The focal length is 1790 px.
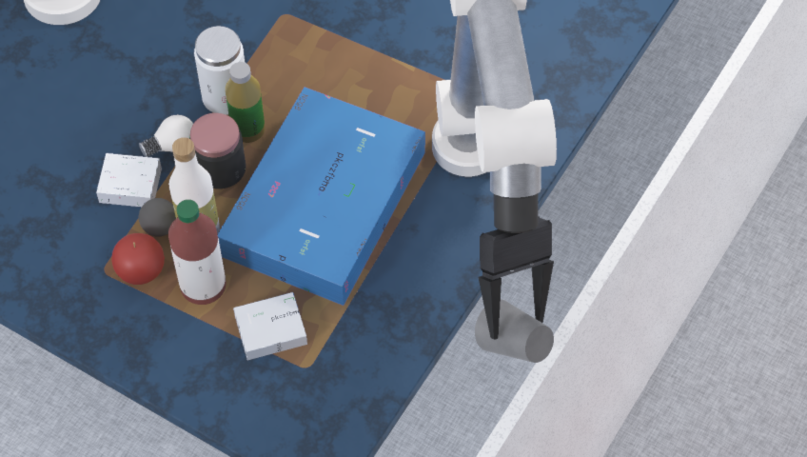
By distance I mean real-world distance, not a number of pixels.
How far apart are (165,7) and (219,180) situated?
36.7cm

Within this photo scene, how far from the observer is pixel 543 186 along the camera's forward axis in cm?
268.3

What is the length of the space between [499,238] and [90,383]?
131.7 centimetres

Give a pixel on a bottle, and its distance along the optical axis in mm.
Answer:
[245,102], 2635 mm

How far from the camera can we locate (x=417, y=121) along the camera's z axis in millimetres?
2745

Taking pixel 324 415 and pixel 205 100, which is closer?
pixel 324 415

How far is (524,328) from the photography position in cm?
225.4

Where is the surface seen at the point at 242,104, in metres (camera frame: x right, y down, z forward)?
(-0.238, -0.183, 2.638)

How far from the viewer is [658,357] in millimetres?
3264

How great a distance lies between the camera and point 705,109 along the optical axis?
8.274 ft

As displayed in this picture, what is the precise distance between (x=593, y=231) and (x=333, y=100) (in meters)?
0.924

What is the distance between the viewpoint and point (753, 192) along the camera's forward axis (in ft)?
11.140

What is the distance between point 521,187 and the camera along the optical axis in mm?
2196

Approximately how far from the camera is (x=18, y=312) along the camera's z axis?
101.41 inches

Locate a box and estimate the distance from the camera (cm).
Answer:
[128,180], 265.5 cm

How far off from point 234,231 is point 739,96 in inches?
30.83

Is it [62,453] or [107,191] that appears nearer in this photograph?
[107,191]

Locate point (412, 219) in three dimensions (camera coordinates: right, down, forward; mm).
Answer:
(13, -13, 2654)
